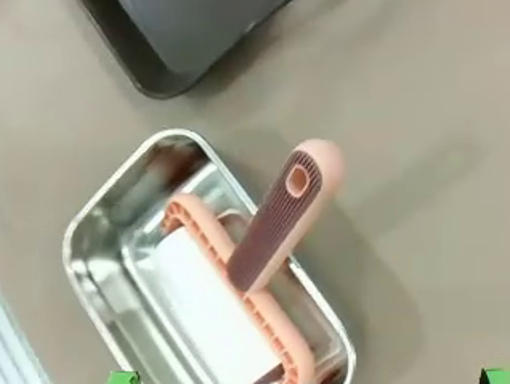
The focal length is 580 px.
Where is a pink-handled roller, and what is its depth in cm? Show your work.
Pixel: (308, 182)
Endpoints: (263, 201), (307, 231)
Span in pixels = √((307 − 263)² + (231 − 201)²) = 53 px
True span ≈ 2.4 cm
Depth = focal length × true span ÷ span in pixels = 580 × 2.4 ÷ 53 = 26.3 cm
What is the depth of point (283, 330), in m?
0.304
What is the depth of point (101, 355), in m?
0.406
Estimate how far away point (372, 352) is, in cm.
34.7
